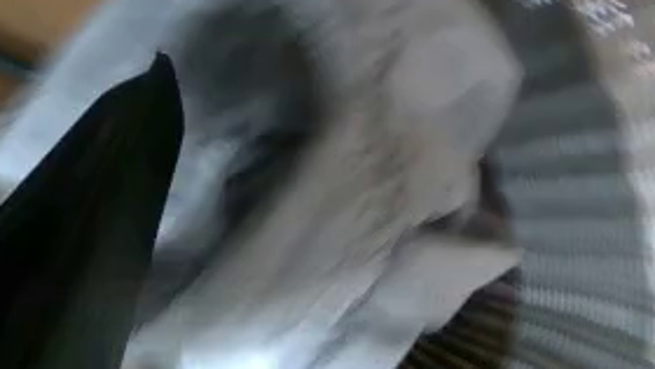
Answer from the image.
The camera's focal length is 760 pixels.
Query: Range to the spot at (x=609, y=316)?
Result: ~21.8 inches
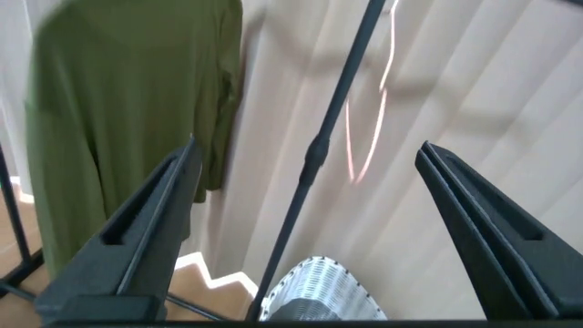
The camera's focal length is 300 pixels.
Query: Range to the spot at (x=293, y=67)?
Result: ~24.6 inches
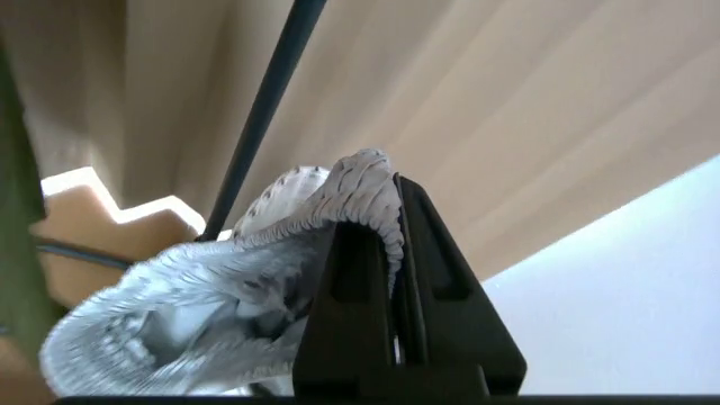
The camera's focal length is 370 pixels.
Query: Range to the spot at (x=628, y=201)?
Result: ~28.5 inches
